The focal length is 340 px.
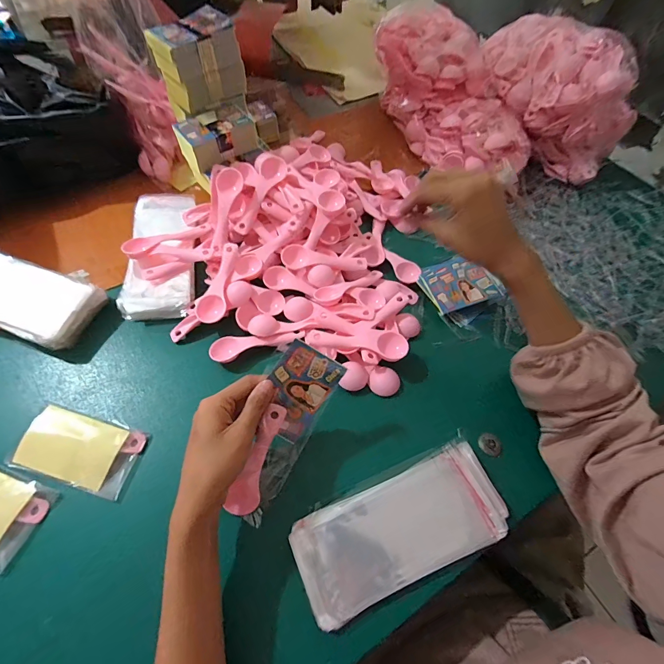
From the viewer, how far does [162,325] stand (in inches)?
17.05

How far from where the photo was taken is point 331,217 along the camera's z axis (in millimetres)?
470

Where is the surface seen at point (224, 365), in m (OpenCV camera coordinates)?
(-0.127, 0.039, 0.406)

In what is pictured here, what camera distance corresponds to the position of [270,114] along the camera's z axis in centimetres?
60.2

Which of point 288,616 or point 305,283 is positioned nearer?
point 288,616

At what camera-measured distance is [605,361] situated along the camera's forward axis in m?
0.297

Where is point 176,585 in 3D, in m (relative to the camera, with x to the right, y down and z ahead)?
(-0.109, 0.178, 0.242)

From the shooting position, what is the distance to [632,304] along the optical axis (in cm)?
46.5

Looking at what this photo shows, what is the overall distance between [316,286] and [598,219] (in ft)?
1.588

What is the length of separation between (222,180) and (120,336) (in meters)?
0.236

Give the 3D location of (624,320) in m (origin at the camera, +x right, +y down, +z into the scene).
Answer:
(0.385, -0.016, 0.453)

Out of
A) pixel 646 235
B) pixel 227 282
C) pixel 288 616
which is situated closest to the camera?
pixel 288 616

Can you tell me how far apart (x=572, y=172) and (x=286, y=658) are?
0.778 m

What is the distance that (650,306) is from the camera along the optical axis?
18.10 inches

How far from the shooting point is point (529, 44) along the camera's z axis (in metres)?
0.582

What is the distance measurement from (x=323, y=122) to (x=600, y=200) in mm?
514

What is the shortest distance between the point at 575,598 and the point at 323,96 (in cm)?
90.2

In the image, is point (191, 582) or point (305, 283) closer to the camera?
point (191, 582)

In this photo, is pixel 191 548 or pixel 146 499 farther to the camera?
pixel 146 499

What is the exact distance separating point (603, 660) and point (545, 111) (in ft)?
2.242

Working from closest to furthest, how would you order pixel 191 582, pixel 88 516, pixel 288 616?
pixel 191 582, pixel 288 616, pixel 88 516

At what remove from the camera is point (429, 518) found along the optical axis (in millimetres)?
330

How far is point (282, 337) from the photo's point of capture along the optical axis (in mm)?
419
